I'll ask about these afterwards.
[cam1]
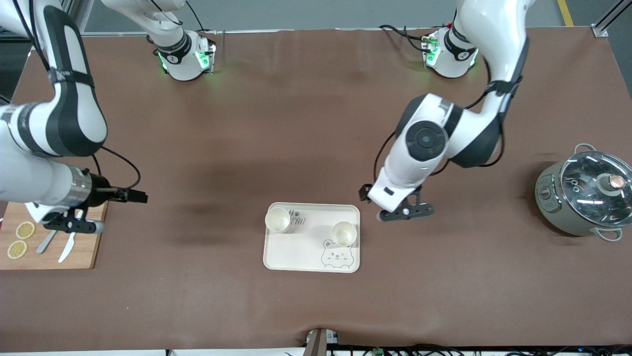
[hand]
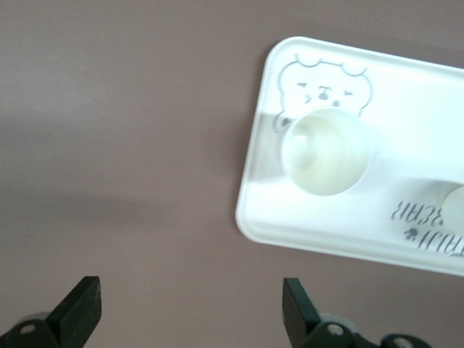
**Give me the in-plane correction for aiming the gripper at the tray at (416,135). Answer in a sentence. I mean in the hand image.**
Move 23.6 cm to the right and 9.3 cm up.

